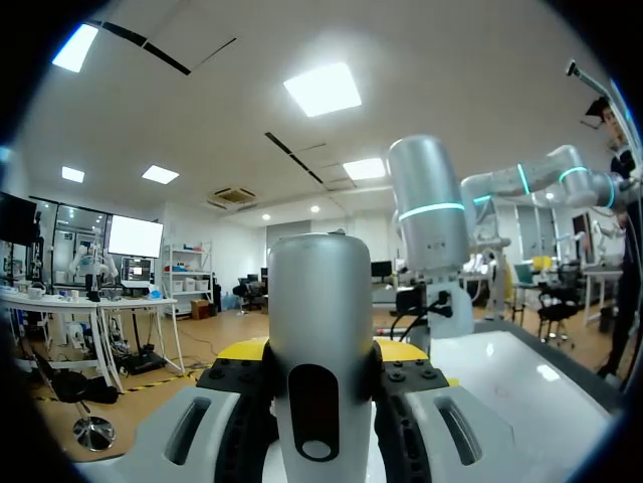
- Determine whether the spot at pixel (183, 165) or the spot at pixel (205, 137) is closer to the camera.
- the spot at pixel (205, 137)
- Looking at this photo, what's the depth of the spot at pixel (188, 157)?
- ~2.45 m
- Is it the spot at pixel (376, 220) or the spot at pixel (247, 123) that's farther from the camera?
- the spot at pixel (376, 220)
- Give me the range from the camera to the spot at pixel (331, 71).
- ~1.33 m
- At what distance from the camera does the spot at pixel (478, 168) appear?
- ~2.87 m
